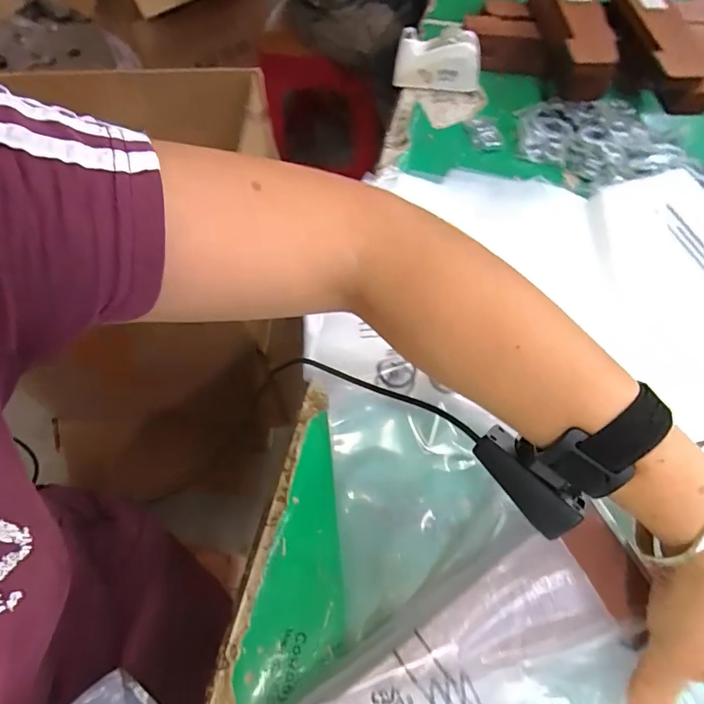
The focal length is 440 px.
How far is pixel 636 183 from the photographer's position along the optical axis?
19.42 inches

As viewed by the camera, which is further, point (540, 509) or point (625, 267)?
point (625, 267)

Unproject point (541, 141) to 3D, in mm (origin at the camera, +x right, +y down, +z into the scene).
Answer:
(241, -267, 567)

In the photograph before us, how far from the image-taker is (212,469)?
2.756 feet

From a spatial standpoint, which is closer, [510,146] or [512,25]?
[510,146]

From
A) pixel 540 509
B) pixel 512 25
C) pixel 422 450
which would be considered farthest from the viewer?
pixel 512 25

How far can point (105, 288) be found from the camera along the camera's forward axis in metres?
0.189

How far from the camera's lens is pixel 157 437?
80.9cm

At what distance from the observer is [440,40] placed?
2.064ft

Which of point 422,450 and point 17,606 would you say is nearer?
point 17,606

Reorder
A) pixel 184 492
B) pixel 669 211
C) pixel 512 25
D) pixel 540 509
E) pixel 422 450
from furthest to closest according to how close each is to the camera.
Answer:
pixel 184 492 → pixel 512 25 → pixel 669 211 → pixel 422 450 → pixel 540 509

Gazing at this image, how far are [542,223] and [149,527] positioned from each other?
0.521 m

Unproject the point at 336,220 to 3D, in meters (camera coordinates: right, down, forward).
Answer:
(-0.008, -0.064, 0.216)

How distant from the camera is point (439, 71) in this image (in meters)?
0.641

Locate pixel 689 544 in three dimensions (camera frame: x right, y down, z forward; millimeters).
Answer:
(160, 92, 208)

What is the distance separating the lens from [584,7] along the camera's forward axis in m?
0.598

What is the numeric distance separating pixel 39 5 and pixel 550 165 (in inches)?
91.14

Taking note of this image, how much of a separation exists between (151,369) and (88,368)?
0.090 meters

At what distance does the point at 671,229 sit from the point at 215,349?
0.547m

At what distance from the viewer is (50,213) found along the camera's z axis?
16.5cm

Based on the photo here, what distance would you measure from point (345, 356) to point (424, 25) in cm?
65.8

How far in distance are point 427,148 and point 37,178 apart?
51.0cm

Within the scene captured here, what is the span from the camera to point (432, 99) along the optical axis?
0.647 metres
